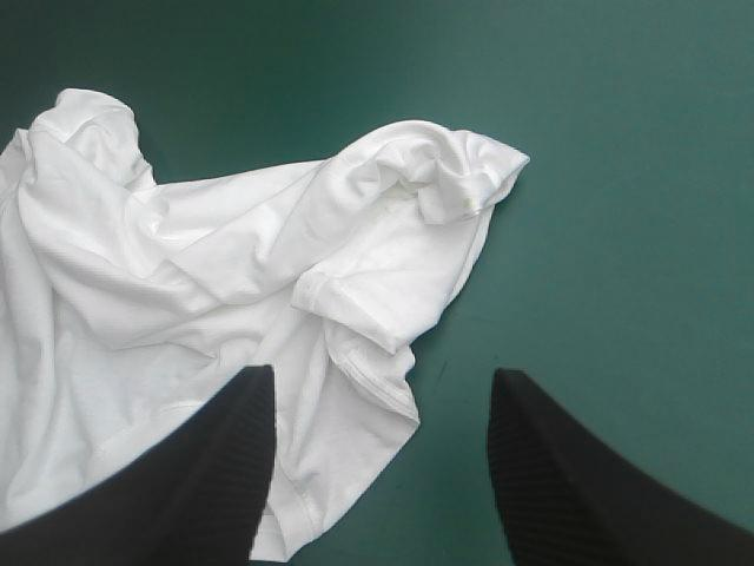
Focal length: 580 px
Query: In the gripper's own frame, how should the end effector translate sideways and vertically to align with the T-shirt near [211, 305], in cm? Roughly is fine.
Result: 12 cm left; 12 cm down.
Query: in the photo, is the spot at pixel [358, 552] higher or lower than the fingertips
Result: Lower.
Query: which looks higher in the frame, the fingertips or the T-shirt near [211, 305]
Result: The T-shirt near [211, 305].
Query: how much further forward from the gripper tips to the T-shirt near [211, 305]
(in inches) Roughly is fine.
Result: 11 in.
